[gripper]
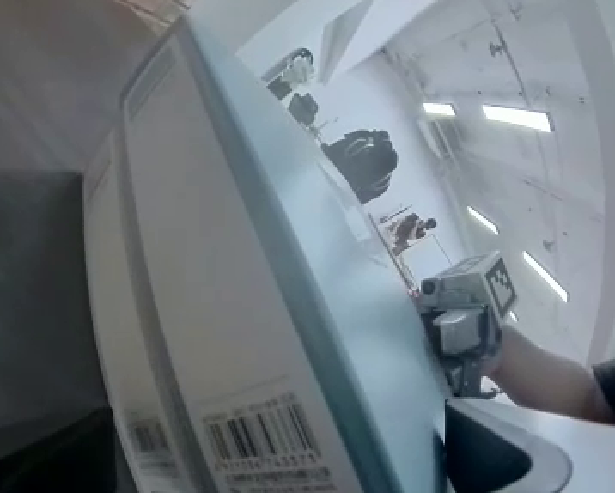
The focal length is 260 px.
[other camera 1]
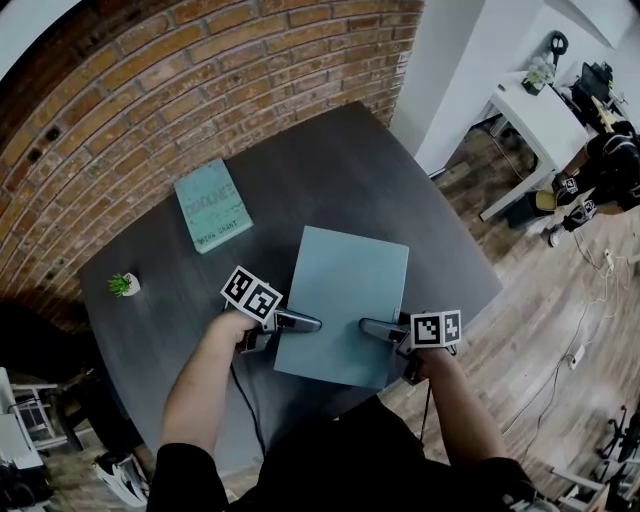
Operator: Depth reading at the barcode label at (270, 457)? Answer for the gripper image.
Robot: 0.04 m, roughly.
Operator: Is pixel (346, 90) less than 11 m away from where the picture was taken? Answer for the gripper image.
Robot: Yes
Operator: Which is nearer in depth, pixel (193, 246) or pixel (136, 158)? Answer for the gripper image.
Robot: Pretty sure it's pixel (193, 246).
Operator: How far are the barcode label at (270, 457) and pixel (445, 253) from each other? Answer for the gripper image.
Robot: About 6.53 m.
